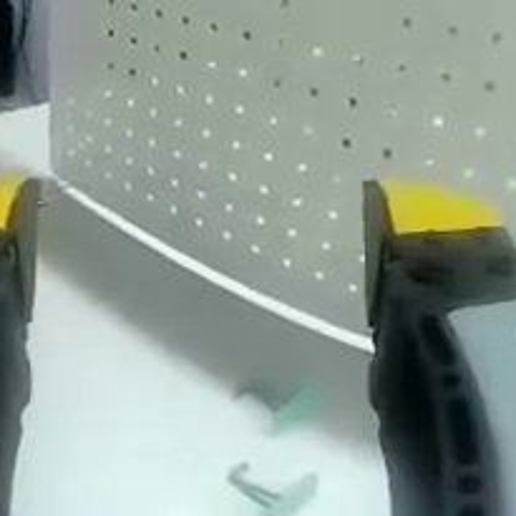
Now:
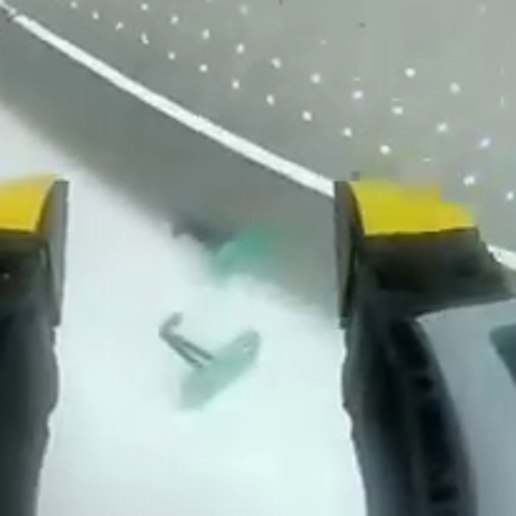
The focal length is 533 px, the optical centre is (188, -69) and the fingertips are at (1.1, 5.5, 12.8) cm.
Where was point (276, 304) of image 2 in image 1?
[334, 449]
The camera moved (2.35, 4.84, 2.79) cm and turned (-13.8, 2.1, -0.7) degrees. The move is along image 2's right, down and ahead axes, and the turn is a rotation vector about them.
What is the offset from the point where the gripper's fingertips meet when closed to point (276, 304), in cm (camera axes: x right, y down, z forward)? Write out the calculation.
Match in image 1: (334, 449)
Lens distortion: too large to triangulate
Estimated depth ≈ 21.0 cm
Right of the camera ≈ 4.3 cm
Down from the camera ≈ 18.1 cm
From the fingertips = (right, down, depth) - fingertips = (4.3, 18.1, 21.0) - (1.1, 5.5, 12.8) = (3.2, 12.6, 8.2) cm
Is that point where the fingertips would close? no
